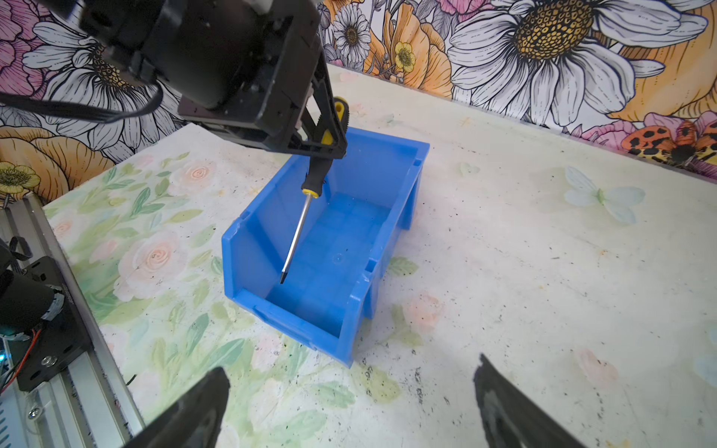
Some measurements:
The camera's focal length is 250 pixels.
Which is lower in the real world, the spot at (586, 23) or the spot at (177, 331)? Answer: the spot at (177, 331)
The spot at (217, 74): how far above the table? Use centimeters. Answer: 25.0 cm
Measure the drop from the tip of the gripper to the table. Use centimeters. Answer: 19.5 cm
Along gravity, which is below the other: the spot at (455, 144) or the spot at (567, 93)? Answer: the spot at (455, 144)
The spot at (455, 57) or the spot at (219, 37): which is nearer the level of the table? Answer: the spot at (455, 57)
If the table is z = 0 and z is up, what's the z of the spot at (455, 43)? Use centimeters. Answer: 8.6 cm
